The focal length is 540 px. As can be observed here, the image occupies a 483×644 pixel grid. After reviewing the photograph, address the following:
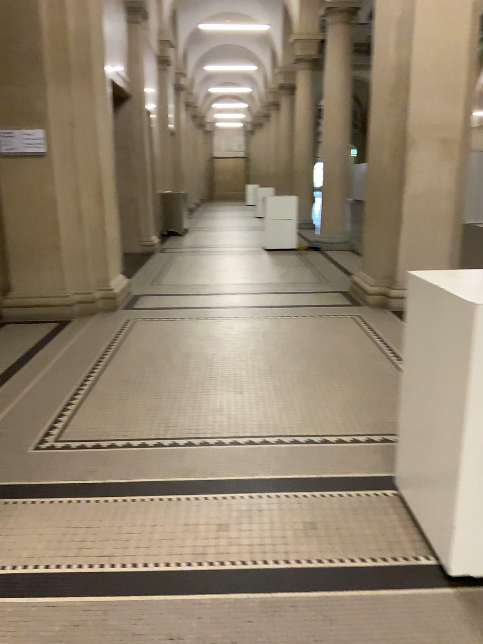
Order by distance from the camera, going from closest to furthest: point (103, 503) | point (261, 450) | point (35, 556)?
point (35, 556) < point (103, 503) < point (261, 450)

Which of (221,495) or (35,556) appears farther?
(221,495)

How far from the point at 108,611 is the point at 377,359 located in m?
2.85

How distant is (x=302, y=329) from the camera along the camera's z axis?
4.86 m

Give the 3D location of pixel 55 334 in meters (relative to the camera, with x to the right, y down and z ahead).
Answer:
(-1.70, 0.13, 4.88)

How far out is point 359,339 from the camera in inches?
179

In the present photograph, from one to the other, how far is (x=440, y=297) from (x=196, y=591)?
1.31 m

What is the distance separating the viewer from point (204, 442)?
9.43ft

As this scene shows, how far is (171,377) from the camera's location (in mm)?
3824

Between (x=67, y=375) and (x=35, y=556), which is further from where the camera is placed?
(x=67, y=375)

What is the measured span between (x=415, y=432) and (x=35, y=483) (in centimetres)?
172

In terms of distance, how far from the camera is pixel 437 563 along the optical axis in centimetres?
196

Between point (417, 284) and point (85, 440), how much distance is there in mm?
1908

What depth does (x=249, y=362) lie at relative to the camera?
161 inches

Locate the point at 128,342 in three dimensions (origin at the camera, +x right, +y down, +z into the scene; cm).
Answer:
(-98, 19, 461)

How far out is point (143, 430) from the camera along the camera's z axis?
9.92 feet

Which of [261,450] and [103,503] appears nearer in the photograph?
[103,503]

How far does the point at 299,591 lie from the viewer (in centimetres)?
184

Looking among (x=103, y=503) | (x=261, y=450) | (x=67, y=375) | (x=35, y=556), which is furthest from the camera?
(x=67, y=375)

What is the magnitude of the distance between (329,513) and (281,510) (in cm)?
20

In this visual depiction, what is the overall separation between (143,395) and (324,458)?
136 centimetres

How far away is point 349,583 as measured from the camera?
1.88 meters

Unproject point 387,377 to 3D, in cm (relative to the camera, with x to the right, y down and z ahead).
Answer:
(101, 40, 376)
